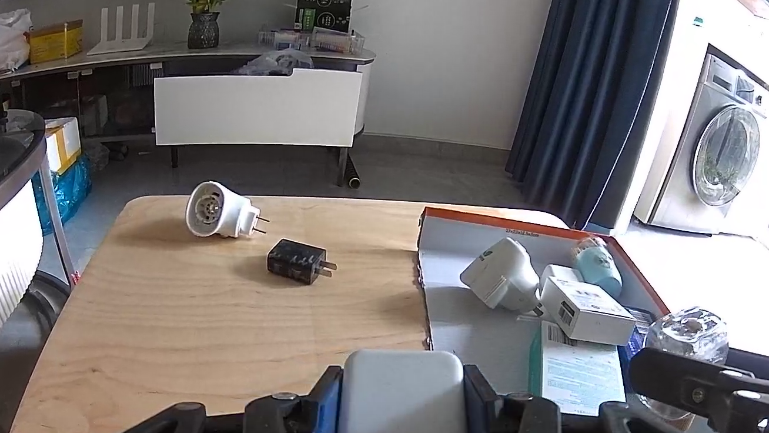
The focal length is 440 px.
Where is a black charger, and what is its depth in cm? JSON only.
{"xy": [298, 262], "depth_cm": 37.3}
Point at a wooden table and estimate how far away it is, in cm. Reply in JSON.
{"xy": [182, 334], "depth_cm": 30.6}
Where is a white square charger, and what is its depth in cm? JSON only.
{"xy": [403, 402], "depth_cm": 12.3}
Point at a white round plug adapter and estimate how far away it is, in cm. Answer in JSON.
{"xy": [219, 210], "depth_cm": 39.7}
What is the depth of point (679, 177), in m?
1.508
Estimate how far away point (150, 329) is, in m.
0.302
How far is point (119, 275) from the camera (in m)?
0.347
